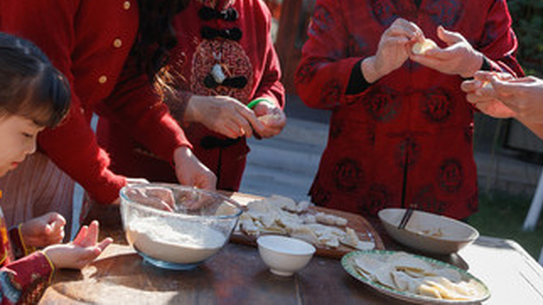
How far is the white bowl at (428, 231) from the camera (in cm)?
203.7
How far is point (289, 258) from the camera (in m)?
1.67
